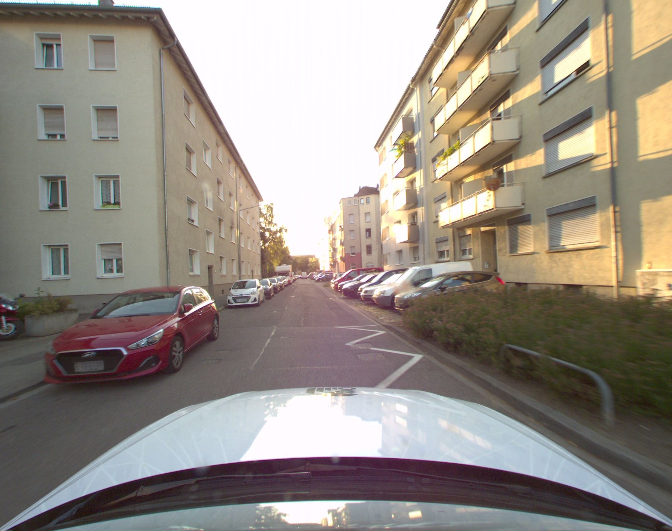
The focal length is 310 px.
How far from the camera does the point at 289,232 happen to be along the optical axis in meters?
65.2

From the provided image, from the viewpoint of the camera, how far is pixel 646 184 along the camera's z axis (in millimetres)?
8581

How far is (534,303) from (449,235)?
1392cm

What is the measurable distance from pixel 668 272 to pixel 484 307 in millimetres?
5477

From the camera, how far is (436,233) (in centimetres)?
2145

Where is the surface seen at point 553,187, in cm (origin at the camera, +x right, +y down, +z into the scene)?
(801, -284, 1158)

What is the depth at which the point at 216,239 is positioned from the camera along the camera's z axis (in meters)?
23.2

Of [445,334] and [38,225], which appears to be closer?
[445,334]

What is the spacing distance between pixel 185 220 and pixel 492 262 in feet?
55.5

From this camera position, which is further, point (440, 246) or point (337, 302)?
point (440, 246)

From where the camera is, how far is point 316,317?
11.3 metres

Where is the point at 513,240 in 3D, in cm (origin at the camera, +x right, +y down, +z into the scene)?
(794, -110, 1396)

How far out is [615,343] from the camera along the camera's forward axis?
3558mm

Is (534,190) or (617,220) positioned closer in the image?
(617,220)

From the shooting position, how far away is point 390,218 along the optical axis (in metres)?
31.8

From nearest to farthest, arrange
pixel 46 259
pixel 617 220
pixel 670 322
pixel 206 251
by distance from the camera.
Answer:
1. pixel 670 322
2. pixel 617 220
3. pixel 46 259
4. pixel 206 251

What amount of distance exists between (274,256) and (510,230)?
1972 inches

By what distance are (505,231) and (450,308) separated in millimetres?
9203

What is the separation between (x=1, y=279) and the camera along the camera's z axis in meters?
13.1

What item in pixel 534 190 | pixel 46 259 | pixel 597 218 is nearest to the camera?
pixel 597 218

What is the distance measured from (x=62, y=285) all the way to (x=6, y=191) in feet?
15.7

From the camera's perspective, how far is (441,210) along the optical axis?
20952 millimetres

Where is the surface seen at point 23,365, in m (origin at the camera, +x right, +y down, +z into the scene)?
(-5.74, 1.82, 5.39)
